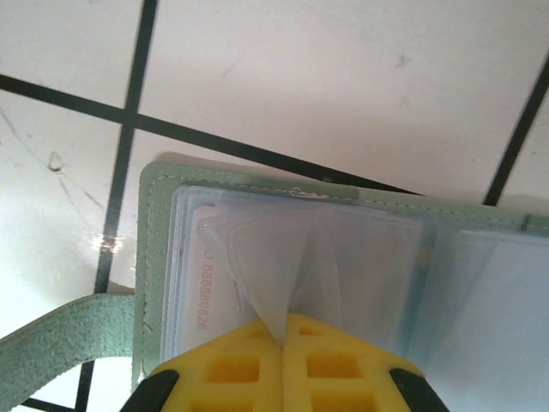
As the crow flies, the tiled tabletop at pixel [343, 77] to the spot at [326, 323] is 6.4 centimetres.
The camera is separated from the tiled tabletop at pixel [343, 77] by 8.5 centimetres.
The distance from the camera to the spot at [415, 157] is 8.9 centimetres.
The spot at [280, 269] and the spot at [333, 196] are 2.3 centimetres apart.
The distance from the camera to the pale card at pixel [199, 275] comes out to 9.0 centimetres.
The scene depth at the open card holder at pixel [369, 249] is 8.7 centimetres.
